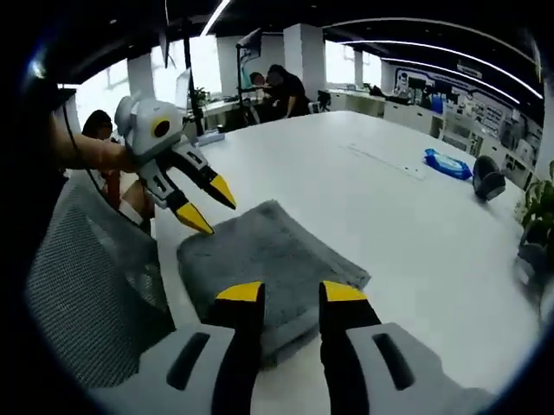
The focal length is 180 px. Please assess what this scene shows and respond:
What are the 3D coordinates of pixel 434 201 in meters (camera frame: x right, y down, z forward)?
(0.319, 0.001, 0.303)

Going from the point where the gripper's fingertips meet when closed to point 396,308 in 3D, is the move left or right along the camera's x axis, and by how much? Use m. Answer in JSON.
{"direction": "right", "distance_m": 0.117}

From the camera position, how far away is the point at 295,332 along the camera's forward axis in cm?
13.9

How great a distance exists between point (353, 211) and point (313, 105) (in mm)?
2097

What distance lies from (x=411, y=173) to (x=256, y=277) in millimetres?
449

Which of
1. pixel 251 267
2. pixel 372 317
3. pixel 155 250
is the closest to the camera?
pixel 372 317

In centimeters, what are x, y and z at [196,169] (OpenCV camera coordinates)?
(-11.9, -4.1, 21.7)

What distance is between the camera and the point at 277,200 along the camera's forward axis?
0.339 m

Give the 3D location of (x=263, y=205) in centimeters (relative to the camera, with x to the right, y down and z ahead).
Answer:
(-3.6, 0.6, 27.7)

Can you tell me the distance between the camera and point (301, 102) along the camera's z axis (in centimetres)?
197.4

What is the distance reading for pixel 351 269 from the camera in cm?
18.9

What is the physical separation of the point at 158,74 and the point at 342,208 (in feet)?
15.084

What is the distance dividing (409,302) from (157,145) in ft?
1.179

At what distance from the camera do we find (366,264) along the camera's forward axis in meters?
0.214

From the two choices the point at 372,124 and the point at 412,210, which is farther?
the point at 372,124

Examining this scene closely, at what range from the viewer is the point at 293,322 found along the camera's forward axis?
5.76 inches

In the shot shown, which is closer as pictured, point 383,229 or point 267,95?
point 383,229

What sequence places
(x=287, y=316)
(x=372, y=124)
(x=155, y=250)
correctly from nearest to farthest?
(x=287, y=316)
(x=155, y=250)
(x=372, y=124)

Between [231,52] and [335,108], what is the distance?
294.8cm

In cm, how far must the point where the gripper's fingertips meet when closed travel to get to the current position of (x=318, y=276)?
6.8

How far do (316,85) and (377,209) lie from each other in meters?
4.582

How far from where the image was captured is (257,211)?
26.9cm

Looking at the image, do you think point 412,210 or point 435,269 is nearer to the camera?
point 435,269

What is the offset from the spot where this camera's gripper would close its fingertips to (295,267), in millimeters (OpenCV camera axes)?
(-2, 20, 70)

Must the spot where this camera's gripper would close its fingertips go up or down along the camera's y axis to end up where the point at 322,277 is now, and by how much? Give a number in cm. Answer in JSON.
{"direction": "down", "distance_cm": 2.7}

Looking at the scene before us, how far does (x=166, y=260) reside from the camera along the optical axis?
232mm

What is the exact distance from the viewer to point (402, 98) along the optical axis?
205.8cm
